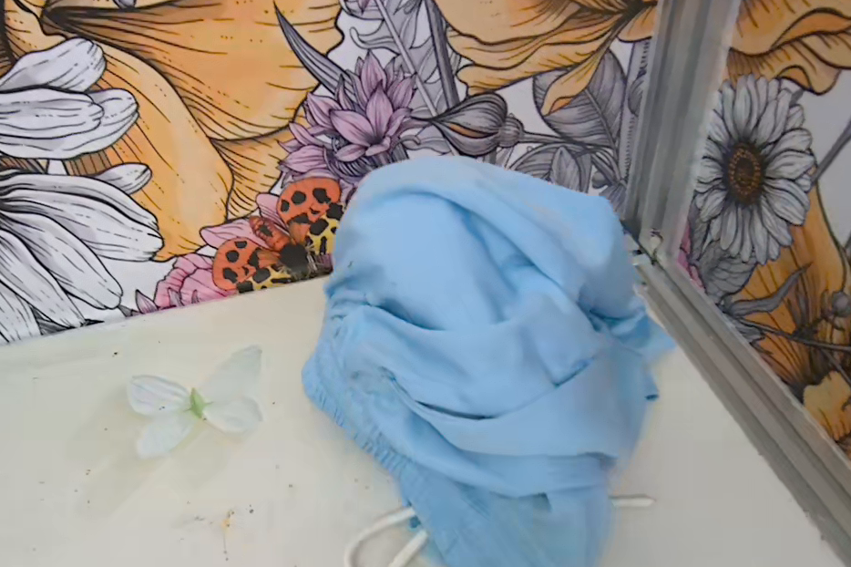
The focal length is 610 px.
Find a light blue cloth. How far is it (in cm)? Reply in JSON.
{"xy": [491, 339], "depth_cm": 28.1}
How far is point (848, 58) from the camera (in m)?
0.339
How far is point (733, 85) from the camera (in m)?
0.432
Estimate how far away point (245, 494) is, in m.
0.379
